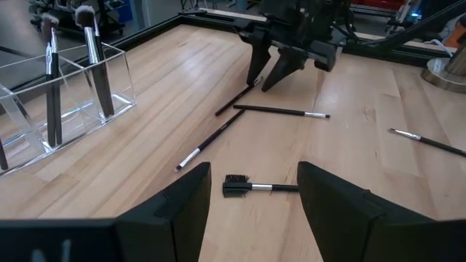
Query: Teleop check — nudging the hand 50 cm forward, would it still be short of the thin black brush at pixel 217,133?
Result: Nope.
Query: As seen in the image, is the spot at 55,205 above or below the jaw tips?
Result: Below.
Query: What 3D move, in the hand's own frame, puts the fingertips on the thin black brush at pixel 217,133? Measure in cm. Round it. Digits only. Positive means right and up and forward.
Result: (-3, -5, 19)
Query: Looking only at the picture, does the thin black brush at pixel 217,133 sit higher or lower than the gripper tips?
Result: Higher.
